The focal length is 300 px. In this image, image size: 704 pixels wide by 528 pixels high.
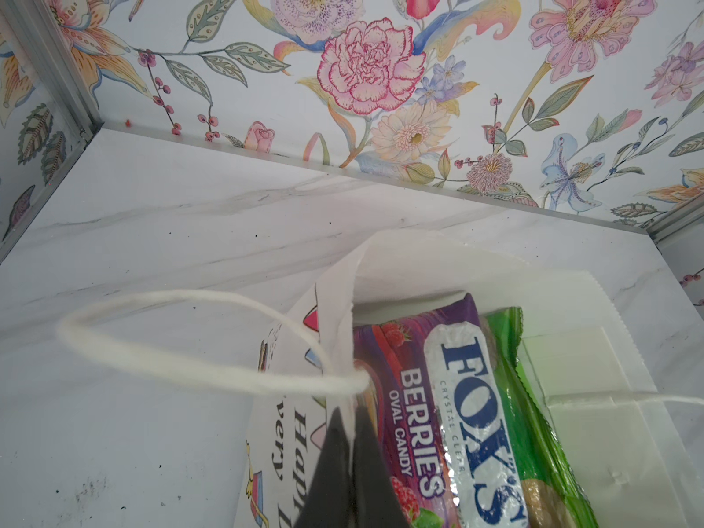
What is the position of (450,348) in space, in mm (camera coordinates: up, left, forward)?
(-42, -53, 159)

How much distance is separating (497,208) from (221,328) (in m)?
0.540

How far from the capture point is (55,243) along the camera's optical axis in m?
0.364

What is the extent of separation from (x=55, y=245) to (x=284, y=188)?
301 millimetres

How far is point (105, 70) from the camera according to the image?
1.441ft

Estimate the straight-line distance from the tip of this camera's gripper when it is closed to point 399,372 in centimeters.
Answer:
6.8

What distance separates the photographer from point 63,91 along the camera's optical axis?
1.418ft

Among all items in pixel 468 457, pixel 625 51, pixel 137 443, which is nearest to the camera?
pixel 468 457

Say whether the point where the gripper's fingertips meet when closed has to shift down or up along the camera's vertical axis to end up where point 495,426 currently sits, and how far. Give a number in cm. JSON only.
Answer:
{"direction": "down", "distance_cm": 2.3}

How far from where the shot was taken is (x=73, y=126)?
1.558 feet

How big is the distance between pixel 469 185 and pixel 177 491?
64.3 centimetres

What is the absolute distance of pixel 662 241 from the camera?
0.706 meters

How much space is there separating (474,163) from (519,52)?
0.185m

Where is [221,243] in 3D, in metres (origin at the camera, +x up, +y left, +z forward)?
(0.028, 0.184, 0.416)

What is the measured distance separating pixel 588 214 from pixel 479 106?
16.55 inches

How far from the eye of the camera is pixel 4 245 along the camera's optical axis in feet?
1.297

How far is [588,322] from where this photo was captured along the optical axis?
0.581 ft

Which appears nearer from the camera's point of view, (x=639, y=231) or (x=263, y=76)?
(x=263, y=76)

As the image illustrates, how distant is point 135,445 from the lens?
11.35 inches

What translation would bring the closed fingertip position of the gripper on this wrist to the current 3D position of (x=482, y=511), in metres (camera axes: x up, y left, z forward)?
(-0.053, -0.058, 0.038)

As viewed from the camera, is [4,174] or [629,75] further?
[629,75]

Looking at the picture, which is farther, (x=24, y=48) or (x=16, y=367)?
(x=24, y=48)

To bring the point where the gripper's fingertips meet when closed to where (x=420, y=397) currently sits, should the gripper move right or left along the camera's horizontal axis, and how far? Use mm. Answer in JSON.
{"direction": "right", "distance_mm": 36}

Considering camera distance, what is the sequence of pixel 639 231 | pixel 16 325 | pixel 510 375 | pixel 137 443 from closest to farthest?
pixel 510 375
pixel 137 443
pixel 16 325
pixel 639 231

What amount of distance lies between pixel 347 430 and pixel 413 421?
78 mm

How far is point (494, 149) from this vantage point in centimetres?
56.0

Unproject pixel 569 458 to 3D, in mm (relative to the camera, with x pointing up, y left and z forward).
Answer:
(-108, -130, 179)
